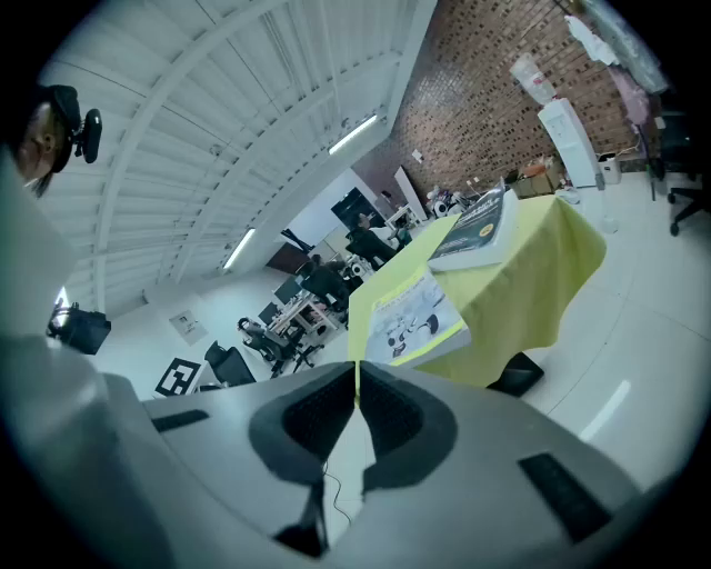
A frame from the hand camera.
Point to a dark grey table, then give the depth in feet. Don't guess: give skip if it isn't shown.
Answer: skip
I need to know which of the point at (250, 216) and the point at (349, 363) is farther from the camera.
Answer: point at (250, 216)
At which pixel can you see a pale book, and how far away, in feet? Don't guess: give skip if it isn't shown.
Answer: (411, 318), 1.0 feet
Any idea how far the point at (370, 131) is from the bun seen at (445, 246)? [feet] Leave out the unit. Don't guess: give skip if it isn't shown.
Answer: skip
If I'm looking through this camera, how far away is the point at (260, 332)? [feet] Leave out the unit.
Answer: 7.7
